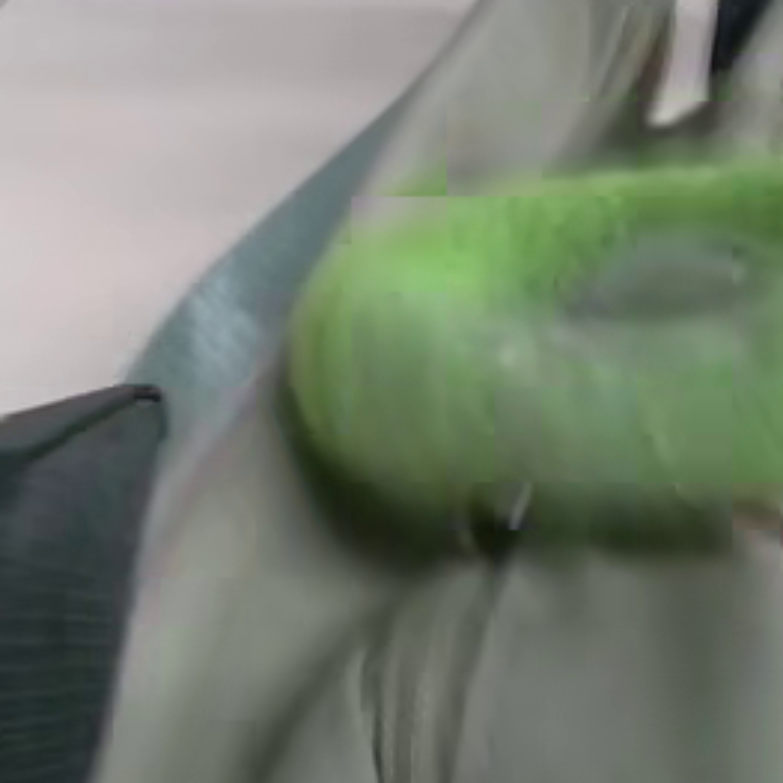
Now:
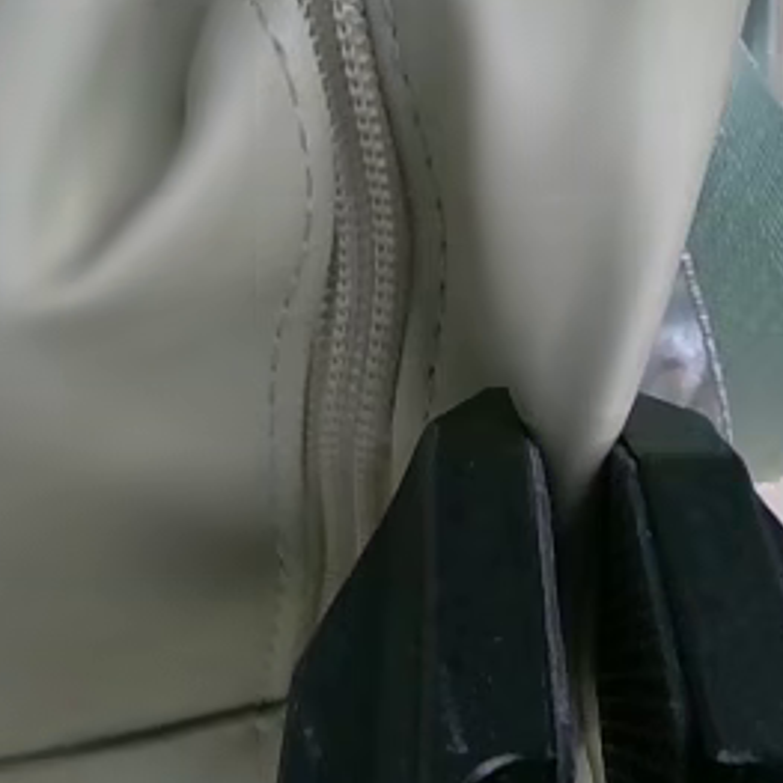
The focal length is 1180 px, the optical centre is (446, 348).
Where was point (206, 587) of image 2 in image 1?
out of view
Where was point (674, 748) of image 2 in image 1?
on the gripper
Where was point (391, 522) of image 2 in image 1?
on the gripper
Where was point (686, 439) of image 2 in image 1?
on the gripper
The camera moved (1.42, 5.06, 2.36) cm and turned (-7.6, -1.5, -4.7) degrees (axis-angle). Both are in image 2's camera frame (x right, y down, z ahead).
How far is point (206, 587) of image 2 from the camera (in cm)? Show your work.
Same point in image 1: out of view, so can't triangulate
Estimated depth: about 11.4 cm
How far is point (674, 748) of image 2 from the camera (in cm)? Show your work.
Same point in image 1: it moves with the camera, so can't triangulate
Estimated depth: about 6.2 cm
